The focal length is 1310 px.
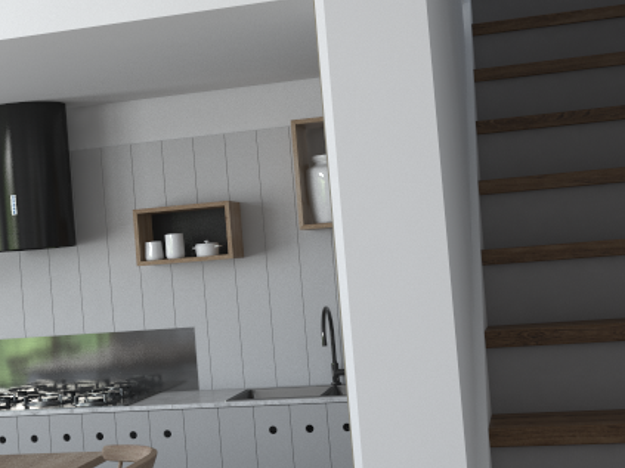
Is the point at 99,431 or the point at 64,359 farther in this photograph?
the point at 64,359

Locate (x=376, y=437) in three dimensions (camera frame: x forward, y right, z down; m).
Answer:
(2.34, 0.11, 0.36)

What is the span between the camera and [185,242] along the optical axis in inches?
242

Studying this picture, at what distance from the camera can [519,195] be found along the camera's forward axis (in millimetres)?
3687

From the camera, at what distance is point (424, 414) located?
2327mm

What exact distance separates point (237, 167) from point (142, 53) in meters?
1.31

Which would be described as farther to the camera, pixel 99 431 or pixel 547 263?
pixel 99 431

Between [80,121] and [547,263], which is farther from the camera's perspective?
[80,121]

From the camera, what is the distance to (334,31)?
235 cm

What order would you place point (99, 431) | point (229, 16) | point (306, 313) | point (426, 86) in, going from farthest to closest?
1. point (306, 313)
2. point (99, 431)
3. point (229, 16)
4. point (426, 86)

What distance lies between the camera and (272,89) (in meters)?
6.11

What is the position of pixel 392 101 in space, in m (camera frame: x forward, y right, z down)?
(2.34, 0.13, -0.23)

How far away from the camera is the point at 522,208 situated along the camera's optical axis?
368 centimetres

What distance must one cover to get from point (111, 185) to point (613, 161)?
9.56 feet

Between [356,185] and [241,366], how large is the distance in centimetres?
386

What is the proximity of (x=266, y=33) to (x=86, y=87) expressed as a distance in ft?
3.96

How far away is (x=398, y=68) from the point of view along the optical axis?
7.67 feet

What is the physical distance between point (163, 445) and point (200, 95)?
1.67 metres

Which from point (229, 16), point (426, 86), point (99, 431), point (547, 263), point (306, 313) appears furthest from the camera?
point (306, 313)

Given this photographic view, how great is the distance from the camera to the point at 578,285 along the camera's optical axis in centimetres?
339

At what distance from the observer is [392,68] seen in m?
2.34

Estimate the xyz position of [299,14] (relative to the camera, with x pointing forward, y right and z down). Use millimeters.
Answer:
(4446, -49, -741)

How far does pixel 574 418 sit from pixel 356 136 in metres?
0.97
